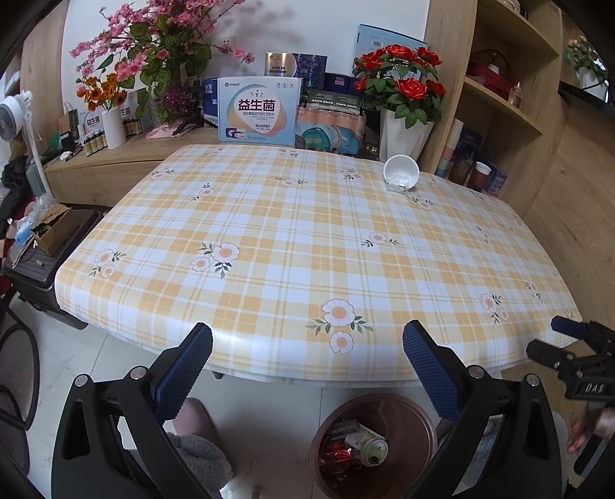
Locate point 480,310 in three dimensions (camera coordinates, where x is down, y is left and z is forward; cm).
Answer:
(8.7, -27.5, 29.0)

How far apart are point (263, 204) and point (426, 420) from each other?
546 mm

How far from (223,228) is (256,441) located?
1.899ft

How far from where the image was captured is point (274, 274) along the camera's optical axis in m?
0.301

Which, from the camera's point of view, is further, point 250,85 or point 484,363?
point 250,85

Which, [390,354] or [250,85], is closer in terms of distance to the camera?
[390,354]

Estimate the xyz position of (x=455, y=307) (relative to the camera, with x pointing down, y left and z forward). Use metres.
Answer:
(0.077, -0.220, 0.292)

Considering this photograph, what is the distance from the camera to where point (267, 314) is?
25.8 centimetres

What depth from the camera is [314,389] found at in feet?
2.081

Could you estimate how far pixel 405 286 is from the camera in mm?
310

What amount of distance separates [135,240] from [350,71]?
943mm

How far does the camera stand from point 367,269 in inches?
12.84

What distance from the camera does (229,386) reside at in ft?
1.985

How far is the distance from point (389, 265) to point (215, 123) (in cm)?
91.2

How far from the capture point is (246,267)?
11.96 inches

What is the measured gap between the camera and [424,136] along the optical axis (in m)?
0.596
